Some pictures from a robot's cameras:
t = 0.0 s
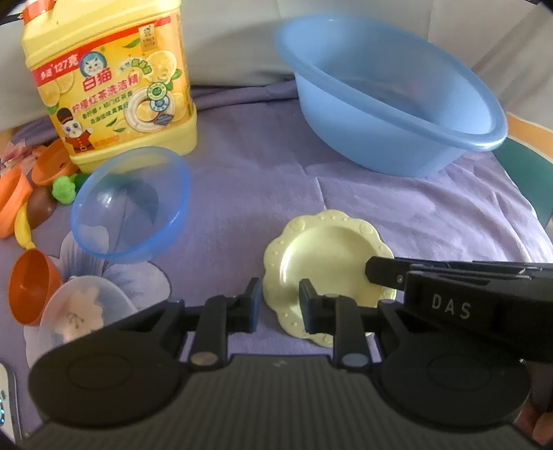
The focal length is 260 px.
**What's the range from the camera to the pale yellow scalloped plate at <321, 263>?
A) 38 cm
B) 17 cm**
B

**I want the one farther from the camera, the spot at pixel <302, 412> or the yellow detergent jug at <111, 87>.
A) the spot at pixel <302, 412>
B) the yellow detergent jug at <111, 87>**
B

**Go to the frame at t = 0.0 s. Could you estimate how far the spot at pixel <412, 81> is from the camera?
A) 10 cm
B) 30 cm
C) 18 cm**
B

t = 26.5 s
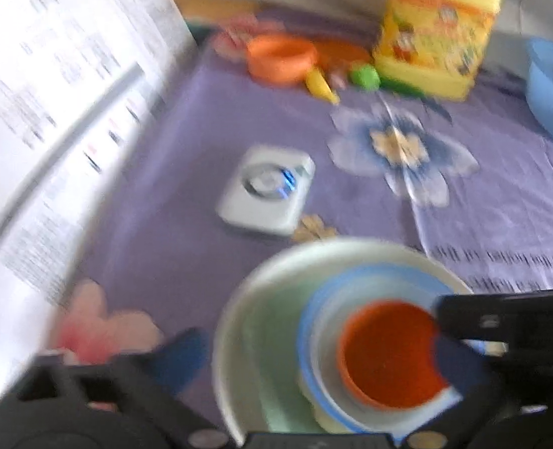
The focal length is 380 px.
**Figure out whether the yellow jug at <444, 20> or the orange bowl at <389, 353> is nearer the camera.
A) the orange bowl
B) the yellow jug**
A

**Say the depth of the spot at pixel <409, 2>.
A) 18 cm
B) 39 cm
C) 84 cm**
B

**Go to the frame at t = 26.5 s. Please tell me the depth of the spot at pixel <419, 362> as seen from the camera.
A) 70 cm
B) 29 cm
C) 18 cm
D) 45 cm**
C

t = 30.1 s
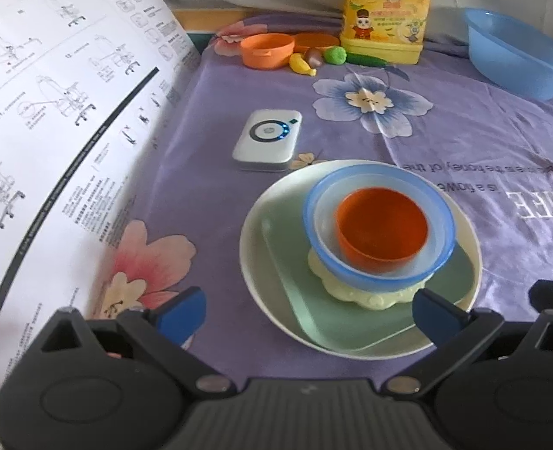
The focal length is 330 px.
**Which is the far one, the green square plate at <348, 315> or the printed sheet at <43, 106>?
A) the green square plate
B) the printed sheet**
B

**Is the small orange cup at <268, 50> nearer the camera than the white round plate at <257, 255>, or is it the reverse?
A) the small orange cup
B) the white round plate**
B

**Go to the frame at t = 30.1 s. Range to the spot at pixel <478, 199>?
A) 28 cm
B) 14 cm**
A

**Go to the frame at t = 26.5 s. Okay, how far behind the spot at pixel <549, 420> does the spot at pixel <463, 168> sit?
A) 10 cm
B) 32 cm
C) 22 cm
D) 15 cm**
B

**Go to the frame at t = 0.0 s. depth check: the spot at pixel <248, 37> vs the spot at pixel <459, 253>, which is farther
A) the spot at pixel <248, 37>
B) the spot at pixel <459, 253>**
A

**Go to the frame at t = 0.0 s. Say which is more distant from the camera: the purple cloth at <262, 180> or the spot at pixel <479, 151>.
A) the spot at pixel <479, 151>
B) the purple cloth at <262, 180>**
B

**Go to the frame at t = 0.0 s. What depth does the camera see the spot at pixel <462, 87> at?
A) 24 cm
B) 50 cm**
A

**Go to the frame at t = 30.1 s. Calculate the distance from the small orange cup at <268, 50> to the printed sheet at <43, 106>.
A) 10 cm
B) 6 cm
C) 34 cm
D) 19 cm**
C

